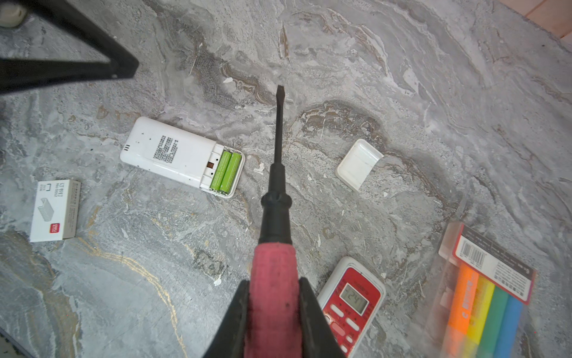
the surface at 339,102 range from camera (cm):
26.5
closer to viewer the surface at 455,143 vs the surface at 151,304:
surface at 151,304
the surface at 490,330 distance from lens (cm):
20.5
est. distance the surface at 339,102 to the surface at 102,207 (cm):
30.6
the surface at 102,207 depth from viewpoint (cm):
21.9
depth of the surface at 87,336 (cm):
19.4
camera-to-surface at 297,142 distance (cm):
24.9
